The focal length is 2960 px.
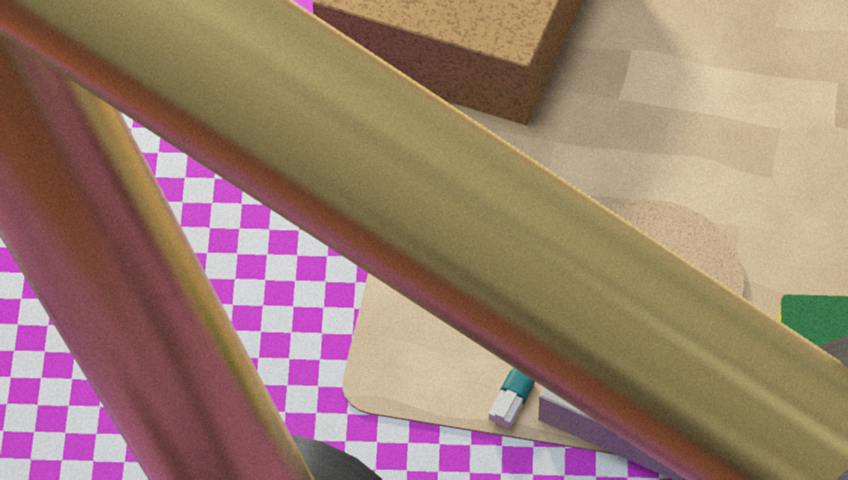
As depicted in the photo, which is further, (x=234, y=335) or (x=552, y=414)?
(x=552, y=414)

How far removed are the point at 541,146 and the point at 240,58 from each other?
65.2cm

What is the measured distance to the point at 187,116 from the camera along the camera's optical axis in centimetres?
90.7

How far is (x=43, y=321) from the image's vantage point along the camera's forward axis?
149.0cm

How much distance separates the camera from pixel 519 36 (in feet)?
4.97

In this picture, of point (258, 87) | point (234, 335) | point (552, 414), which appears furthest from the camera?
point (552, 414)

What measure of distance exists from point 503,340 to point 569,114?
25.13 inches

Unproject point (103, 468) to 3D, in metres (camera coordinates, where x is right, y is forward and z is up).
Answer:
(-0.156, 1.443, -0.111)

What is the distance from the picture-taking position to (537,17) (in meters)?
1.52

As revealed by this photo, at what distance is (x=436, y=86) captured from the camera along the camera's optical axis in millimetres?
1550

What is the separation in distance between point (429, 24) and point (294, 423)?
0.727ft

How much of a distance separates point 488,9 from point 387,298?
161mm

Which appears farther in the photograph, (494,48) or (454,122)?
(494,48)

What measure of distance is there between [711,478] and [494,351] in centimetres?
7.9

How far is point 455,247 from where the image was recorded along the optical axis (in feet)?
2.99

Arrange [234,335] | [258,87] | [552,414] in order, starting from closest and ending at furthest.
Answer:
[258,87], [234,335], [552,414]

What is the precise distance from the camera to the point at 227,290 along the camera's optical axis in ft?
4.92

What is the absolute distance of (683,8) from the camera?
159.1cm

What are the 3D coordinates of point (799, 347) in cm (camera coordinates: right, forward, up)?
(11.9, 93.5, -3.4)

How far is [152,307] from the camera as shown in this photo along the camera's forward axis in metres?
1.08

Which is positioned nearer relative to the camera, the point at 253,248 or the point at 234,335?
the point at 234,335

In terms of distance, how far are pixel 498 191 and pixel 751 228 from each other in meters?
0.62

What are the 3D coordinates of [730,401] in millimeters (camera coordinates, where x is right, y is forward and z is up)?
(95, 919, -50)
